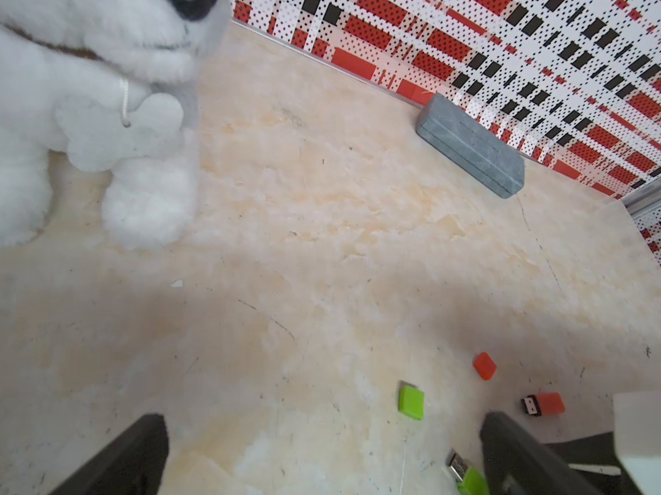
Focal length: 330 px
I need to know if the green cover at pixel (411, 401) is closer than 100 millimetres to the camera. no
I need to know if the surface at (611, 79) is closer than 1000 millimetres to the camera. yes
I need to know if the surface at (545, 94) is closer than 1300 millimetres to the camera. yes
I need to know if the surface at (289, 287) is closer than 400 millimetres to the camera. yes
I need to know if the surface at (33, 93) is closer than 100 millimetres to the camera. no
